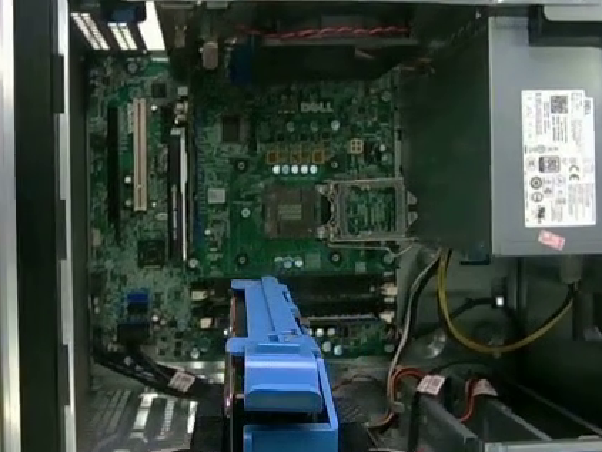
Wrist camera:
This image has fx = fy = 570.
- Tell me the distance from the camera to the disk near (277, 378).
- Depth: 131 mm.
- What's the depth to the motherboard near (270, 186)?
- 450 mm, roughly.
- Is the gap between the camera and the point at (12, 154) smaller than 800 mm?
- yep
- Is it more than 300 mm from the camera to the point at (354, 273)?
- yep
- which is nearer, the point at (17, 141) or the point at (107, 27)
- The point at (17, 141) is nearer the lens.
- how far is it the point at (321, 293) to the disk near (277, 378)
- Around 328 mm.
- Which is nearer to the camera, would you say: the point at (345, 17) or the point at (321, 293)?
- Pretty sure it's the point at (345, 17).
